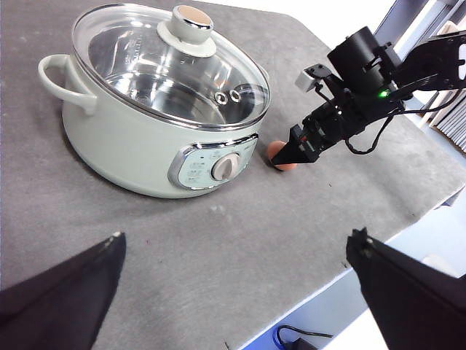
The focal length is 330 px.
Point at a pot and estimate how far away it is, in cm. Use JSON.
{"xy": [132, 146], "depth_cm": 34.5}
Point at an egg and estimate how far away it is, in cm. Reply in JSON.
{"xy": [277, 149], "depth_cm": 55.0}
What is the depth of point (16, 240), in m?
0.325
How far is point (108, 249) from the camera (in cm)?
11.4
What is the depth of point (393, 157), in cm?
75.9
